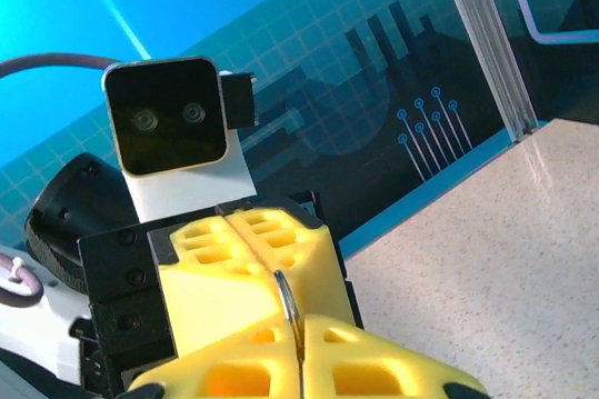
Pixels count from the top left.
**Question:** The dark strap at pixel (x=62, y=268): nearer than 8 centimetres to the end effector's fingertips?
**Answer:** no

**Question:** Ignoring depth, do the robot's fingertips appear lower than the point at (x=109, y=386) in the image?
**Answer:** no

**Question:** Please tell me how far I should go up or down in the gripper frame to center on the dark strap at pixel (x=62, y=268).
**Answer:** 7.9 centimetres down

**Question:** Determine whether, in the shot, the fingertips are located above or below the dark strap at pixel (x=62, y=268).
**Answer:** below

